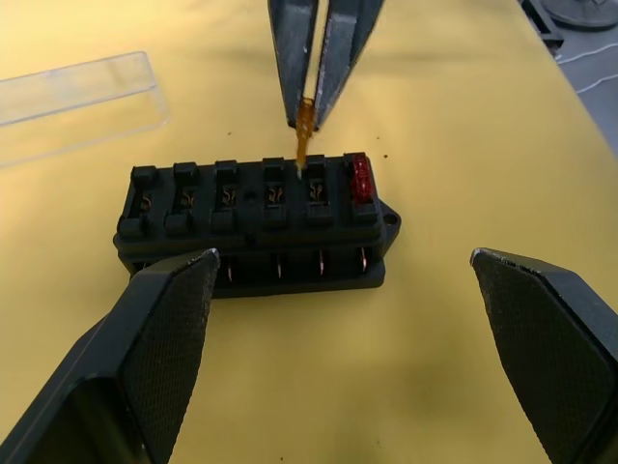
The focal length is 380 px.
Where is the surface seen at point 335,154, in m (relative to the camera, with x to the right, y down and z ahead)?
(0.013, -0.035, 0.177)

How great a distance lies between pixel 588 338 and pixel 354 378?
0.240 feet

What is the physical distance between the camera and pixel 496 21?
0.829 ft

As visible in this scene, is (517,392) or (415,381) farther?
(415,381)

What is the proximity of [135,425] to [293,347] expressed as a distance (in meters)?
0.07

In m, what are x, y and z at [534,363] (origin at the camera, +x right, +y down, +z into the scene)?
(0.045, 0.027, 0.075)

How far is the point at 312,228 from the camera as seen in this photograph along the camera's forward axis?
0.12m

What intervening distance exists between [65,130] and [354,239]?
0.534ft

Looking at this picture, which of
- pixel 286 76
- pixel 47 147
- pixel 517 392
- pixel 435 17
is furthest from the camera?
pixel 435 17

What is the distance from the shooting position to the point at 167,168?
14.1cm

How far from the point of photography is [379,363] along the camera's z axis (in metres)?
0.12

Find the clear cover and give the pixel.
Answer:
(78, 101)

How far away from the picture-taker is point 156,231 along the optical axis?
0.410 ft

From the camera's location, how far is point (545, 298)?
0.07 meters

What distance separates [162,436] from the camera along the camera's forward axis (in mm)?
68

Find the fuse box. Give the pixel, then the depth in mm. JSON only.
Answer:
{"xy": [256, 222], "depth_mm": 125}

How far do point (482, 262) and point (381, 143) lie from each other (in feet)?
0.33

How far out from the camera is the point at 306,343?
12.8 cm

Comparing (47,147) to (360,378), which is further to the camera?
(47,147)
